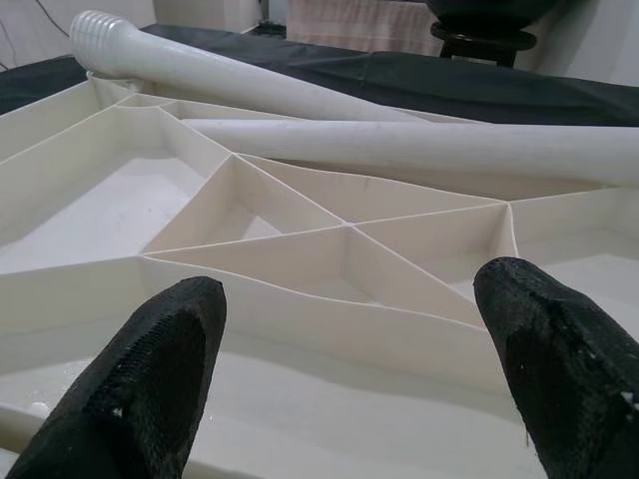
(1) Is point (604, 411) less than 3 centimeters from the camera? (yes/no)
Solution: No
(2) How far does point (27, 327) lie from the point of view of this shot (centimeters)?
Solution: Depth: 18.6 centimeters.
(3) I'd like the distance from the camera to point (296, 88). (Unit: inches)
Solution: Approximately 13.3 inches.
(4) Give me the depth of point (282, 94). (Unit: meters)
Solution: 0.335 meters or so.
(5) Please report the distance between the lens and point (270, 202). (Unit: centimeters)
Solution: Somewhere near 26.3 centimeters.
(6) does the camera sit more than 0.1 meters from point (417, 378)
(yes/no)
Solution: Yes
